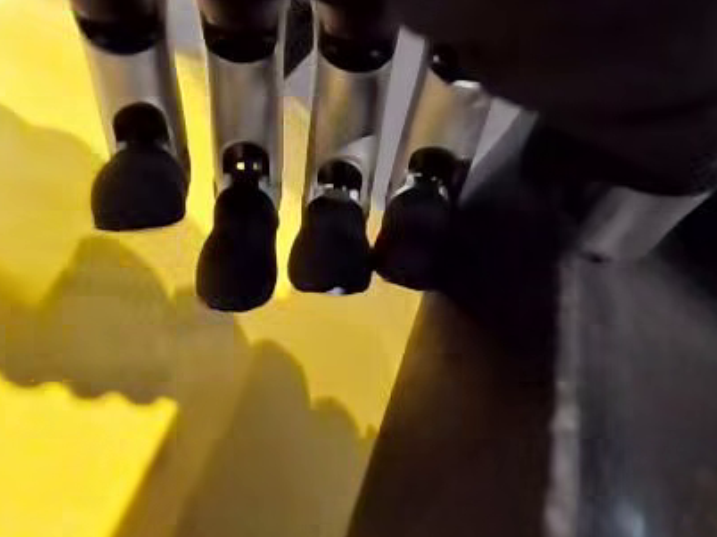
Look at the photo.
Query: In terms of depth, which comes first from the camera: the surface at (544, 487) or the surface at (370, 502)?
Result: The surface at (544, 487)
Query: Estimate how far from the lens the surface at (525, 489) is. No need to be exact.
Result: About 69 millimetres
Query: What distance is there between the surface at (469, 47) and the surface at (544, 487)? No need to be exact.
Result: About 55 millimetres
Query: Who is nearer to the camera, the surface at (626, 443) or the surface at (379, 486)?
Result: The surface at (379, 486)
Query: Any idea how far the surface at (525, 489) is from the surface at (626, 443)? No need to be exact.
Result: About 56 millimetres
